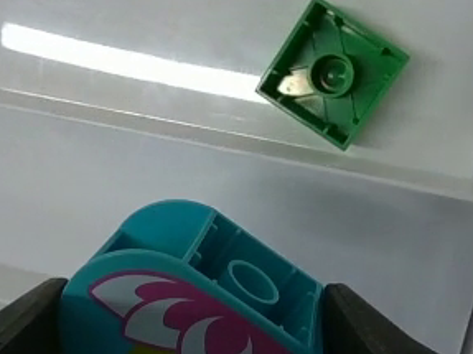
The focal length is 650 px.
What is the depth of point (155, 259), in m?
0.123
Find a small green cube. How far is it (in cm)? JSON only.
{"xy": [333, 69], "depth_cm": 18.4}
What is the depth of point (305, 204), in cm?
21.4
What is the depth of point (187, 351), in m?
0.125
